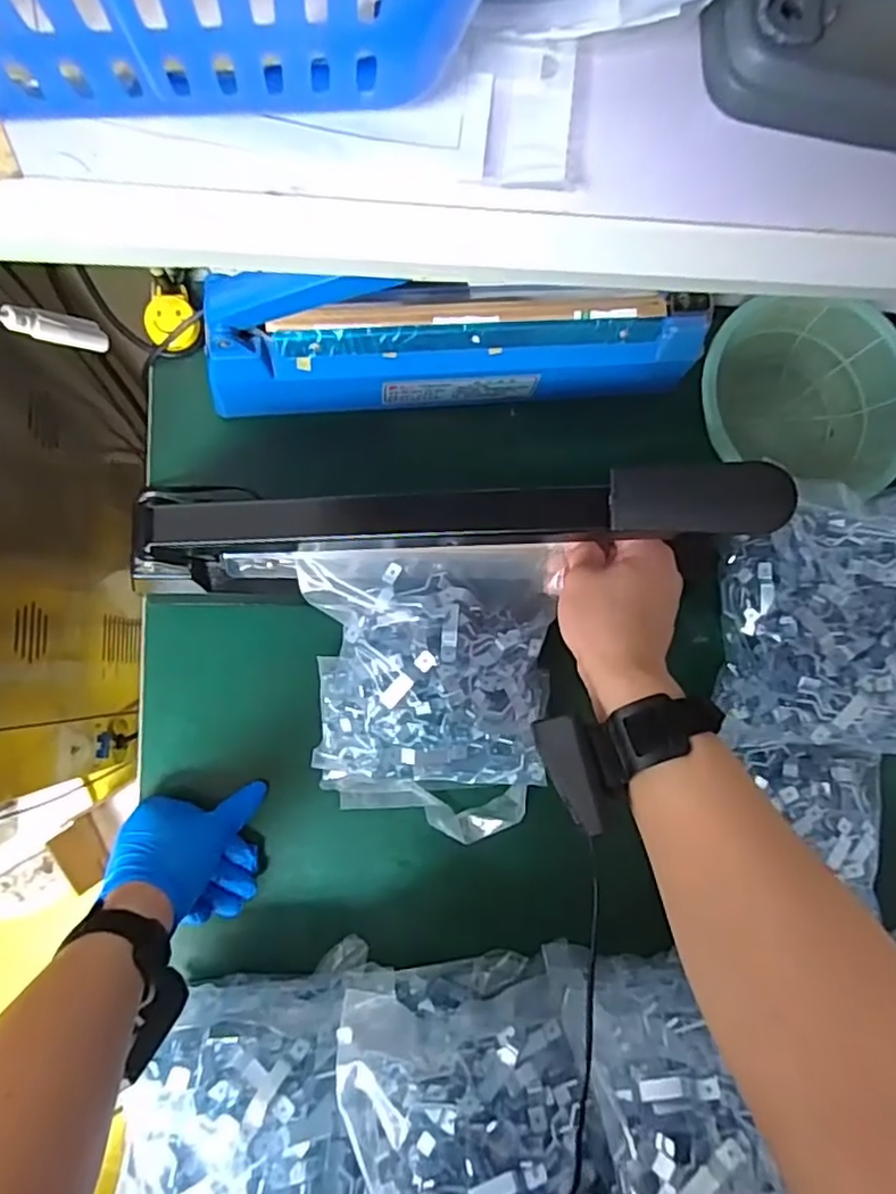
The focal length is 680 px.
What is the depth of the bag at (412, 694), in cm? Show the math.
Edges: (459, 546), (459, 843)
Physical size ≈ 22.1 cm
Size in the image = 843 - 546 = 297 px
Distance = focal length · physical size / size in the image = 680 · 22.1 / 297 = 50.6 cm
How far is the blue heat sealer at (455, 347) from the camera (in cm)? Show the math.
Edges: (202, 343), (704, 343)
Physical size ≈ 39.5 cm
Size in the image = 704 - 202 = 502 px
Distance = focal length · physical size / size in the image = 680 · 39.5 / 502 = 53.5 cm
